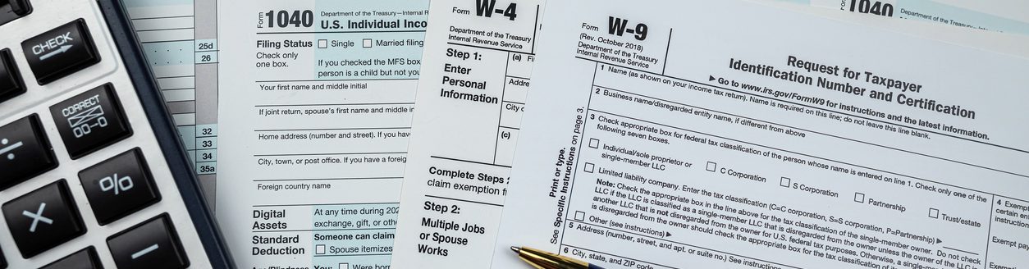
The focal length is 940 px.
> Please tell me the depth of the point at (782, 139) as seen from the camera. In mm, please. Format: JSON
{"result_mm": 294}
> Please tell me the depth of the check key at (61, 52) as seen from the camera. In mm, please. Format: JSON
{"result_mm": 251}
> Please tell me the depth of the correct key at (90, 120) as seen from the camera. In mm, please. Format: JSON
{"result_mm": 251}
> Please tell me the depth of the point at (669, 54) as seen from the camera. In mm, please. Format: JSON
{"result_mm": 294}
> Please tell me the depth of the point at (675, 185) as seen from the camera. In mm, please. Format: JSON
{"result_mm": 292}
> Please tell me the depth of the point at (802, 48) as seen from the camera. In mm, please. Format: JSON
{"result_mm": 297}
